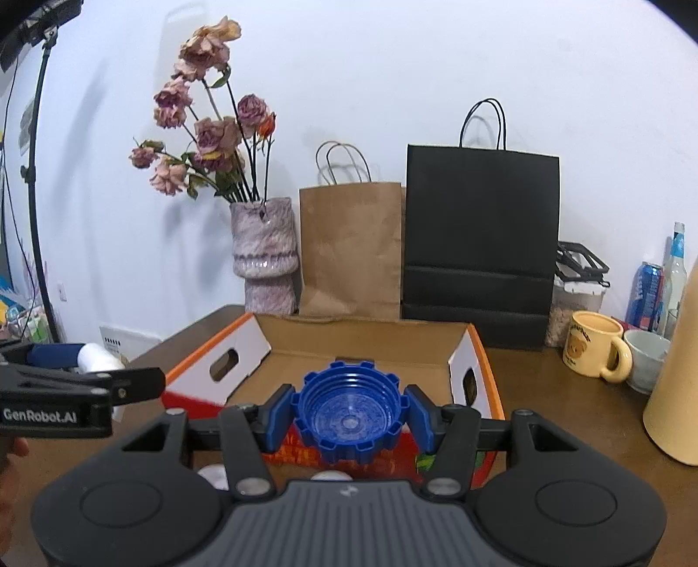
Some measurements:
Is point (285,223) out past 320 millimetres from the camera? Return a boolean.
true
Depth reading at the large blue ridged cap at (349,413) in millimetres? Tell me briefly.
It's roughly 137 millimetres from the lens.
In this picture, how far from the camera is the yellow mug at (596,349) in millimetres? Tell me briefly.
Around 386 millimetres.
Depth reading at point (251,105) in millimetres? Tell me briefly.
It's about 423 millimetres away.
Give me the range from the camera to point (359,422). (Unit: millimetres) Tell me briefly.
Depth: 133 millimetres.
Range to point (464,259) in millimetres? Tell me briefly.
About 493 millimetres.
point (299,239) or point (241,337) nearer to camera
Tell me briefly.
Point (241,337), by the look of it.
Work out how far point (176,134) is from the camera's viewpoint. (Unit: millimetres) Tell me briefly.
Its depth is about 676 millimetres.
